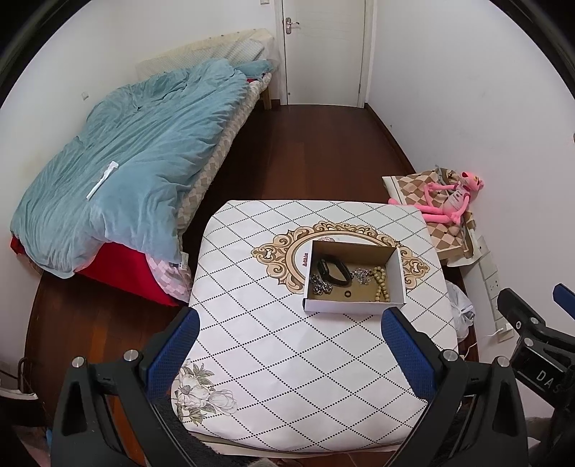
distance the bench at x=288, y=359 to the surface at x=341, y=83: 247.4 centimeters
the surface at x=401, y=92 z distance from camera: 119.7 centimeters
depth of the surface at x=461, y=286: 78.5 centimeters
measured depth of the bench at x=288, y=359: 35.8 centimeters
the surface at x=341, y=83 depth from viewpoint: 183.4 centimeters
nearer the camera, the surface at x=400, y=149 or the surface at x=378, y=211: The surface at x=378, y=211
